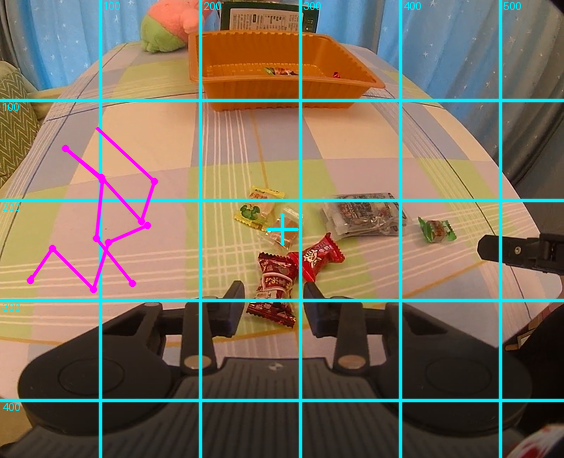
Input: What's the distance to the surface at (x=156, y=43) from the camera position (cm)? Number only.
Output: 43.1
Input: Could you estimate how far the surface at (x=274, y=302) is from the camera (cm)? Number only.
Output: 16.7
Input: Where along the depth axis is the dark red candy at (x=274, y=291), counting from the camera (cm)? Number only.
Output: 17.2
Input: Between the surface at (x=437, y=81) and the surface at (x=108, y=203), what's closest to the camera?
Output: surface at (x=108, y=203)
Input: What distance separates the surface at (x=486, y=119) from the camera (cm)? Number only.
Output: 80.0
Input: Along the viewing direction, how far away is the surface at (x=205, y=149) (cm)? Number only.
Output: 27.5
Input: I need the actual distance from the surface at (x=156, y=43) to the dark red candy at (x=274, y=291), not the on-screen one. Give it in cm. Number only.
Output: 56.9
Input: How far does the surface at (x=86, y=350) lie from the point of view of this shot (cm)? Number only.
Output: 5.3
